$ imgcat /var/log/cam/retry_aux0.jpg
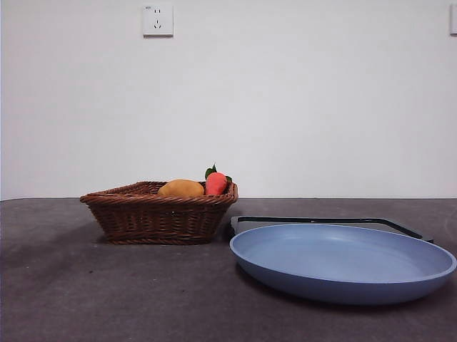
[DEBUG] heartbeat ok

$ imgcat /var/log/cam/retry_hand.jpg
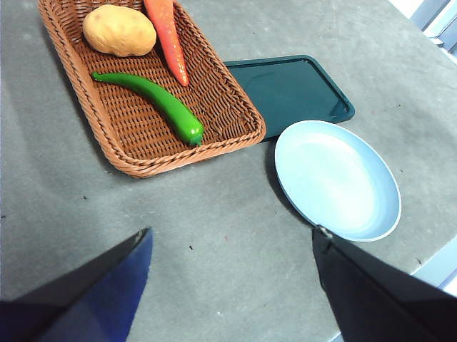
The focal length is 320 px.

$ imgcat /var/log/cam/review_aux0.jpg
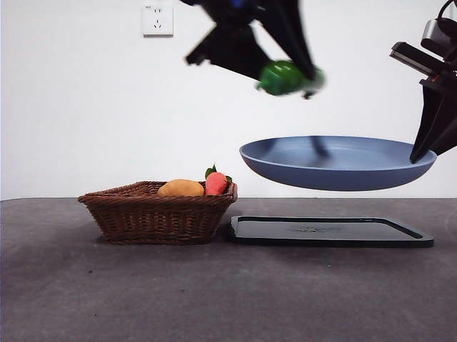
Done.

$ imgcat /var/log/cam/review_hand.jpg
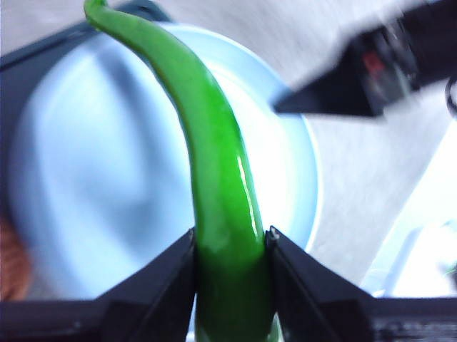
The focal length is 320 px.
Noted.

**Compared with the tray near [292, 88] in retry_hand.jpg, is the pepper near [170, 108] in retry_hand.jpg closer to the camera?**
Yes

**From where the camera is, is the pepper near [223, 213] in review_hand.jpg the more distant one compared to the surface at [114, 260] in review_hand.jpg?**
No

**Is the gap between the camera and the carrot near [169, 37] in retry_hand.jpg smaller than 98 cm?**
Yes

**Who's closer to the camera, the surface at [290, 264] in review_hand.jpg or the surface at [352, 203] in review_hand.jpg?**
In the depth comparison of the surface at [290, 264] in review_hand.jpg and the surface at [352, 203] in review_hand.jpg, the closer one is the surface at [290, 264] in review_hand.jpg.

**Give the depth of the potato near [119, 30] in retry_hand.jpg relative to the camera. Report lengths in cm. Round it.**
Seen from the camera, the potato near [119, 30] in retry_hand.jpg lies at a depth of 41 cm.

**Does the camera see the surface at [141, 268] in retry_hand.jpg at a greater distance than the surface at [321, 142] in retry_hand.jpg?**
No

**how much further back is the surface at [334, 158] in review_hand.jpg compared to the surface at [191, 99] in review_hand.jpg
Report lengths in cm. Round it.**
The distance from the camera to the surface at [334, 158] in review_hand.jpg exceeds that to the surface at [191, 99] in review_hand.jpg by 27 cm.

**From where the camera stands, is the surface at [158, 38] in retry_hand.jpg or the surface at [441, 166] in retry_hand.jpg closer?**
Of the surface at [158, 38] in retry_hand.jpg and the surface at [441, 166] in retry_hand.jpg, the lower depth value goes to the surface at [158, 38] in retry_hand.jpg.

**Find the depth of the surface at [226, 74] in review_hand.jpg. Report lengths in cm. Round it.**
The surface at [226, 74] in review_hand.jpg lies at roughly 26 cm from the camera.

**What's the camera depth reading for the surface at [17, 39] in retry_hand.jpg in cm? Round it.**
The surface at [17, 39] in retry_hand.jpg is at a depth of 43 cm.

